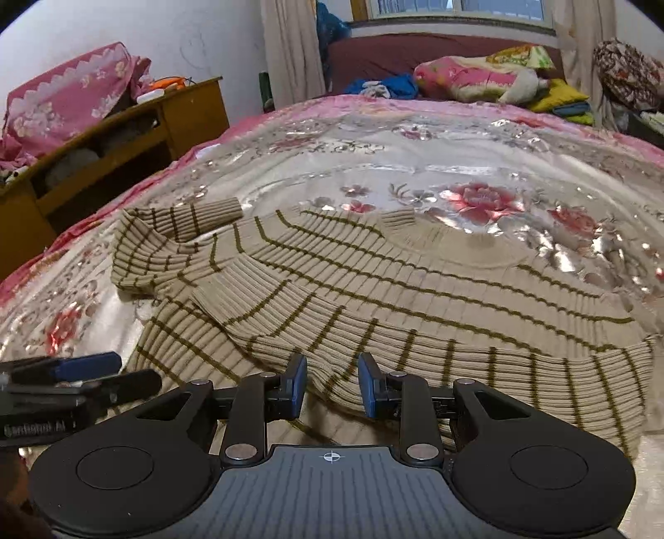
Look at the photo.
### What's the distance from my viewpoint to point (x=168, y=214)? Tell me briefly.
Estimated at 13.2 in.

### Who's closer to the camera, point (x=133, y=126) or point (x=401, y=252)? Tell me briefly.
Point (x=401, y=252), by the look of it.

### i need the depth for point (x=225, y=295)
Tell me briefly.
It's roughly 9.5 in from the lens.

